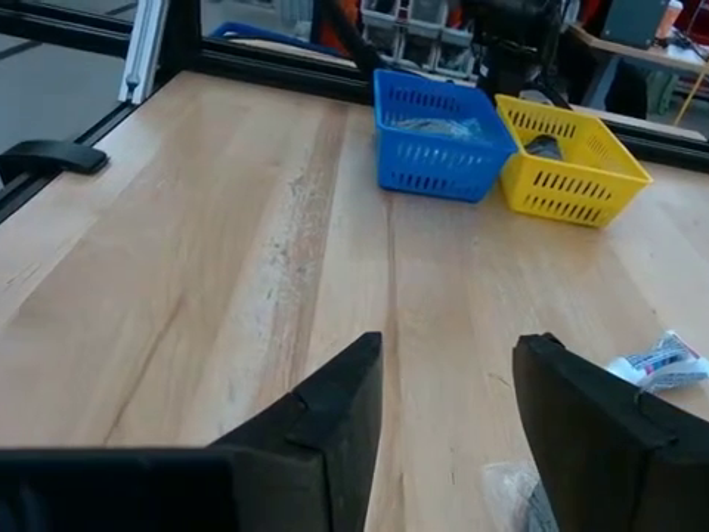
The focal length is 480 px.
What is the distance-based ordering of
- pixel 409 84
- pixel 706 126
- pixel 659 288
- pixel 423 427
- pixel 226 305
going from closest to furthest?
pixel 423 427, pixel 226 305, pixel 659 288, pixel 409 84, pixel 706 126

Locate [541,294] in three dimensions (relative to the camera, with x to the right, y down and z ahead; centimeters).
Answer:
(12.6, 1.9, 31.5)

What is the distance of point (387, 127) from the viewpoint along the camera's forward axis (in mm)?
355

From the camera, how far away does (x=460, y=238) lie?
356 millimetres

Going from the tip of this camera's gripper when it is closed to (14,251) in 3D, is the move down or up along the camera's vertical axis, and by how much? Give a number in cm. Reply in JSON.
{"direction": "up", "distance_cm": 2.6}

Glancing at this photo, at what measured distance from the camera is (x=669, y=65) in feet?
5.360

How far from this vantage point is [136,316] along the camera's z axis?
251 millimetres

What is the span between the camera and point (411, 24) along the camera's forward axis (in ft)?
6.194

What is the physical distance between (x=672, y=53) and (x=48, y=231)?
2067 mm

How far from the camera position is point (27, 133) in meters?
1.738

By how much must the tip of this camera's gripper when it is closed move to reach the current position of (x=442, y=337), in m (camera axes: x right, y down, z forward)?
(0.029, 0.022, 0.163)

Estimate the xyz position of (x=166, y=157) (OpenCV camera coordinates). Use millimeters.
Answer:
(-141, -82, 381)

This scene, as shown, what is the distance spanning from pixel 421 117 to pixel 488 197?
0.125m

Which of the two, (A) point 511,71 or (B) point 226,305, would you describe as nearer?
(B) point 226,305

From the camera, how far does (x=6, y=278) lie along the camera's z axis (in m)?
0.260

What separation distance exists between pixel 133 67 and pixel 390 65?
244 mm

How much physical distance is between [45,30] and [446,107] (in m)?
0.410

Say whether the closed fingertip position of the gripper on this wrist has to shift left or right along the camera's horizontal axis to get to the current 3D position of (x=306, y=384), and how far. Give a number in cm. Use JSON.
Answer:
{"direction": "left", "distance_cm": 2.9}

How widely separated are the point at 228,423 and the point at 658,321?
281mm

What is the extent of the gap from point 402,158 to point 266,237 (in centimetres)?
12.4

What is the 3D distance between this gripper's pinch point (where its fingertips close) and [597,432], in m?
0.043

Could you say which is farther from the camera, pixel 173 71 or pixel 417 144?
pixel 173 71

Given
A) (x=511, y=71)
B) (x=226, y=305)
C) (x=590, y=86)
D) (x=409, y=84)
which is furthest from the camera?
(x=590, y=86)

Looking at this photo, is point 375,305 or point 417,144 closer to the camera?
point 375,305

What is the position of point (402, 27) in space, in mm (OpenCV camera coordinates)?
(194, -948, 1910)

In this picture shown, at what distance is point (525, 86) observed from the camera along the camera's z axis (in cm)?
52.6

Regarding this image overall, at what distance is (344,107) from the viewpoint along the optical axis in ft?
1.733
